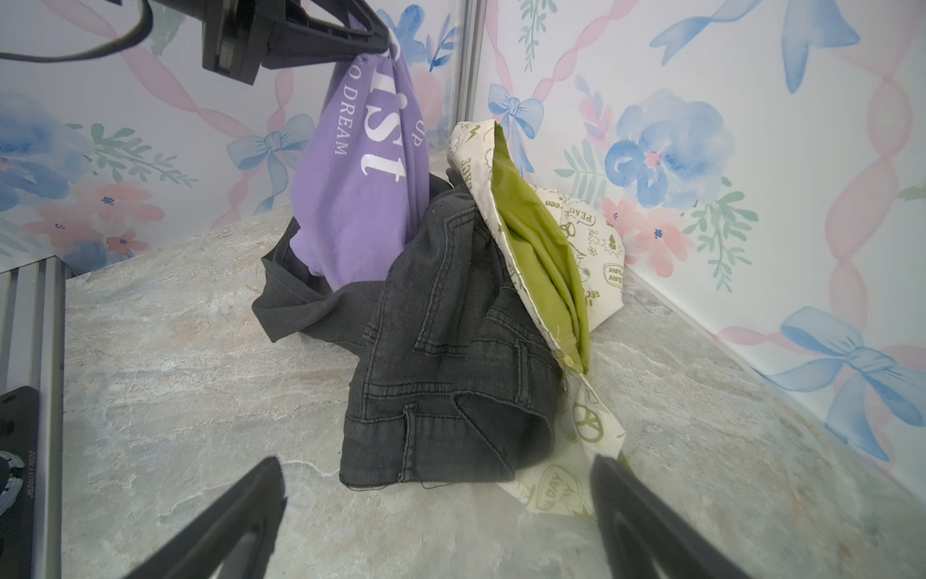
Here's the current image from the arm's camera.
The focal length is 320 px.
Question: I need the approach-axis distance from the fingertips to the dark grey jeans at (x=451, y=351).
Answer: 0.166 m

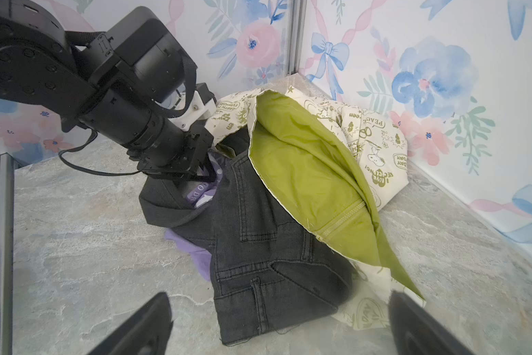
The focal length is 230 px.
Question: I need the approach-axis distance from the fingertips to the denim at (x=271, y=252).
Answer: 0.171 m

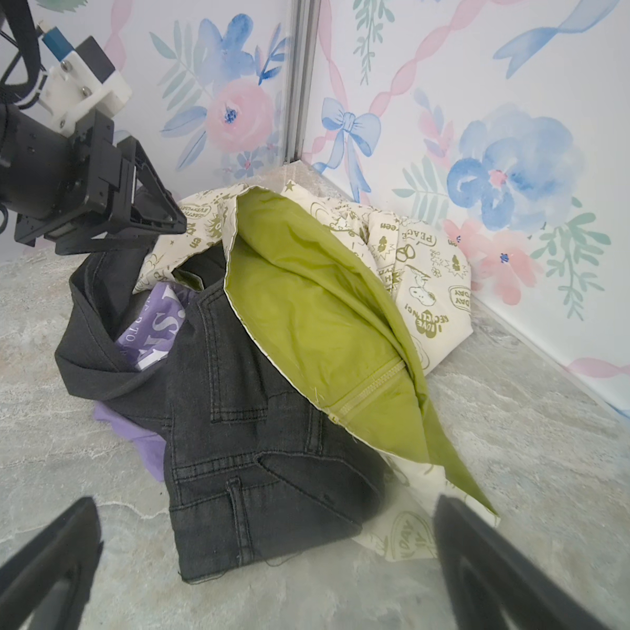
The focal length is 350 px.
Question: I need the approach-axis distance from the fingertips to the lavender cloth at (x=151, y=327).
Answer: 0.281 m

